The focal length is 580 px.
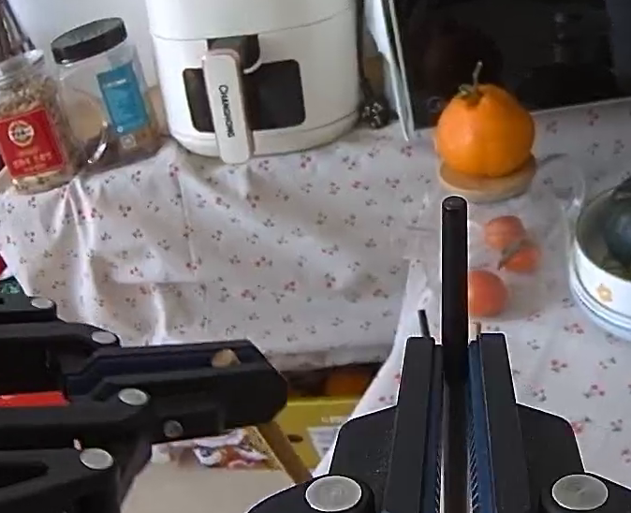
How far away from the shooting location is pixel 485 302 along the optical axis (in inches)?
23.71

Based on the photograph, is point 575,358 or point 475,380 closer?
point 475,380

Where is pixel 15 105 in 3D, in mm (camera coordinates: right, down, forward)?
(-355, -161, 734)

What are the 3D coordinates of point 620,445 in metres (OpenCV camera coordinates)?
(0.219, 0.147, 0.464)

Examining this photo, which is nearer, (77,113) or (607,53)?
(607,53)

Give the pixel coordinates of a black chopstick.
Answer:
[453,269]

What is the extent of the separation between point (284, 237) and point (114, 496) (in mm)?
650

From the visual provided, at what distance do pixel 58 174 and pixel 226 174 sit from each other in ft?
0.69

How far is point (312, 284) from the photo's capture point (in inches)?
31.89

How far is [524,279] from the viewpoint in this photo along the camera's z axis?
638mm

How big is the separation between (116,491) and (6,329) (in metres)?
0.07

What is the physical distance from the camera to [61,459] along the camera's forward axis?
13.9cm

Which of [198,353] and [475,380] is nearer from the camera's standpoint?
[475,380]

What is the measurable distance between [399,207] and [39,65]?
0.46 m

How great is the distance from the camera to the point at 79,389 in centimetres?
17.8

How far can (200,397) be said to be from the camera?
0.18 meters

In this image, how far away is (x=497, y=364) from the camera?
0.353ft

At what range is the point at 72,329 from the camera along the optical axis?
0.20 metres
